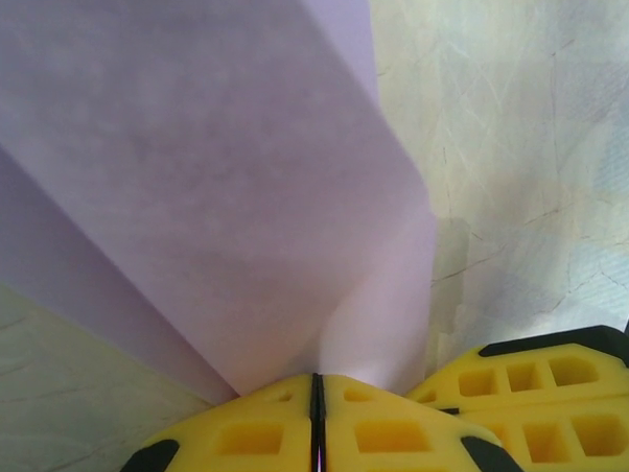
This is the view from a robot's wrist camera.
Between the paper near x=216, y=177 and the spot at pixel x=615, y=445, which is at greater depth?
the spot at pixel x=615, y=445
